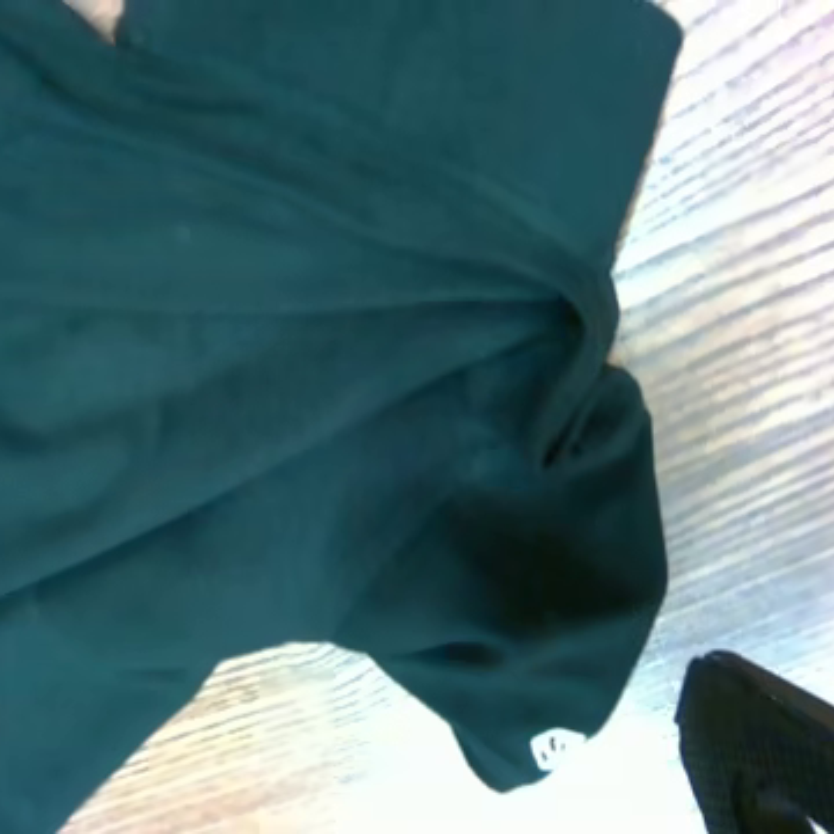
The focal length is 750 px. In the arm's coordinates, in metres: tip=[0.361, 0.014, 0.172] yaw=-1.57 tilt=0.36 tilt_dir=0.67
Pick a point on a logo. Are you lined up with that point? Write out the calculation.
Logo: pixel (554, 747)
Spot straight below the gripper: (443, 447)
Offset right in the picture: about 0.041 m
Offset up in the picture: about -0.100 m
Picture right, in the arm's axes = (cos(yaw), sin(yaw)) = (cos(-1.57), sin(-1.57)) = (0.001, -1.000)
Picture up, in the arm's axes = (-sin(yaw), cos(yaw)) = (1.000, 0.001)
Move = offset right * picture right + offset up * picture up = 0.041 * (0.001, -1.000) + (-0.100) * (1.000, 0.001) = (-0.100, -0.041) m
Goal = tip + move = (0.361, 0.014) + (-0.100, -0.041) = (0.261, -0.027) m
Length of the move = sqrt((-0.100)^2 + (-0.041)^2) = 0.108 m
Lined up (within 0.02 m)? 0.108 >= 0.02, so no
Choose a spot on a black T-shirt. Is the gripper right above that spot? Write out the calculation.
Black T-shirt: pixel (172, 302)
Spot straight below the gripper: (443, 447)
Offset right in the picture: about -0.099 m
Offset up in the picture: about 0.048 m
Picture right, in the arm's axes = (cos(yaw), sin(yaw)) = (cos(-1.57), sin(-1.57)) = (0.001, -1.000)
Picture up, in the arm's axes = (-sin(yaw), cos(yaw)) = (1.000, 0.001)
Move = offset right * picture right + offset up * picture up = -0.099 * (0.001, -1.000) + 0.048 * (1.000, 0.001) = (0.048, 0.099) m
Goal = tip + move = (0.361, 0.014) + (0.048, 0.099) = (0.409, 0.113) m
Length of the move = sqrt(0.048^2 + 0.099^2) = 0.110 m
Lined up (within 0.02 m)? 0.110 >= 0.02, so no
